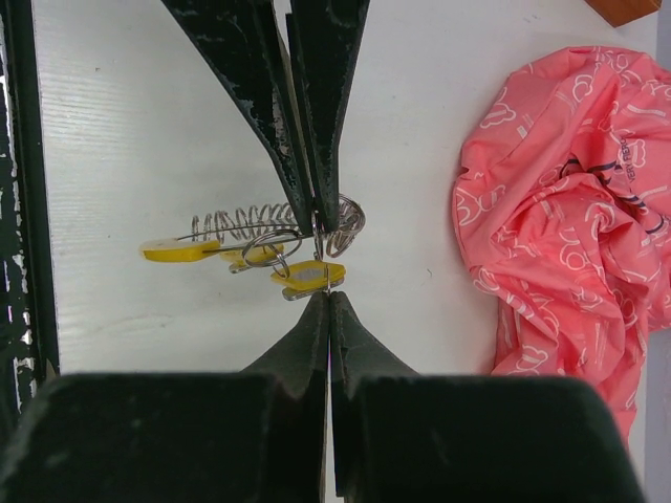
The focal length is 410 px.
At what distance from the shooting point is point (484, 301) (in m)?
0.431

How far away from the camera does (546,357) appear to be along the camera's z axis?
14.79 inches

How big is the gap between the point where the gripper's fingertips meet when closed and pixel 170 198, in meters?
0.191

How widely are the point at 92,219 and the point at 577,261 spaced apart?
1.388 ft

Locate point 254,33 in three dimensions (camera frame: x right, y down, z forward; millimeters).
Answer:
(-17, -47, 86)

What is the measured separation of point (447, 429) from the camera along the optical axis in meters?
0.032

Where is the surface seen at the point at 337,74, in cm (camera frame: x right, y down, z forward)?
(0.0, -4.2, 9.6)

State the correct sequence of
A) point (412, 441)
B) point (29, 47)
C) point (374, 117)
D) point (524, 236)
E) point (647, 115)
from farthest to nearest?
1. point (647, 115)
2. point (524, 236)
3. point (374, 117)
4. point (29, 47)
5. point (412, 441)

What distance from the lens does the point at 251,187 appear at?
0.315 meters

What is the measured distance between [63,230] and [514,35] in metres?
0.457

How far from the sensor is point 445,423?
1.27 inches

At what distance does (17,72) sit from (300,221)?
0.778ft

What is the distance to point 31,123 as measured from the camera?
25.3cm

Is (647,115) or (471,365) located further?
(647,115)

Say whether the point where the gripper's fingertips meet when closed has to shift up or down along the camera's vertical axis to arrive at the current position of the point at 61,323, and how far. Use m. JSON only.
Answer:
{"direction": "down", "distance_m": 0.029}

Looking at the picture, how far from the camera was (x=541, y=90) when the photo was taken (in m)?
0.370

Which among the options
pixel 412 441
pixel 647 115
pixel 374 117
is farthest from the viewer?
pixel 647 115

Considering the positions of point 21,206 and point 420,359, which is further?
point 420,359

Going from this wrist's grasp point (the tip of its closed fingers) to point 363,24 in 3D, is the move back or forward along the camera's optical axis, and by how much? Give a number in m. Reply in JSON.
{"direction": "back", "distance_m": 0.061}

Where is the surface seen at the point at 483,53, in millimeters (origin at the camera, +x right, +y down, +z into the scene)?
(151, -202, 412)

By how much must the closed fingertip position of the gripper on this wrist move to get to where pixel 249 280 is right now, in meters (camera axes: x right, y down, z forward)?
(-0.065, 0.004, 0.169)

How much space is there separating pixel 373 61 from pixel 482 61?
0.430 ft

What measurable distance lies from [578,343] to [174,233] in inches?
15.96

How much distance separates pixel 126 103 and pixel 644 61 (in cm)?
55.9

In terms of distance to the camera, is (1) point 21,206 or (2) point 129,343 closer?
(1) point 21,206

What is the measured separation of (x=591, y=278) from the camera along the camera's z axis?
1.350 ft

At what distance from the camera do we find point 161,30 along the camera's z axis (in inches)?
11.10
